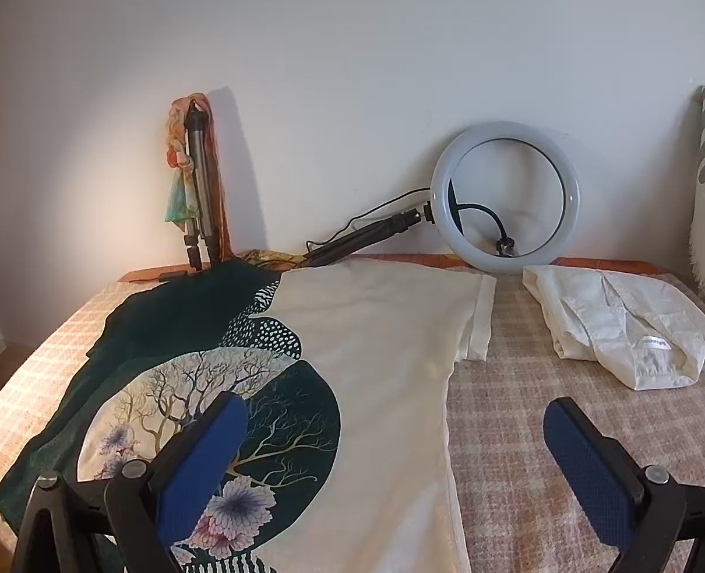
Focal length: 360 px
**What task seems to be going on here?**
The gripper seems to be being used to fold clothes.

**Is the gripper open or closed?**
The gripper is open.

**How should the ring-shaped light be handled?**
Gently, without tugging its cable.

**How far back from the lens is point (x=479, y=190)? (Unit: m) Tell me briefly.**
Depth: 0.616 meters.

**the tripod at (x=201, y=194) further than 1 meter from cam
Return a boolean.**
False

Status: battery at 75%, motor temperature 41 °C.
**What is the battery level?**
75%

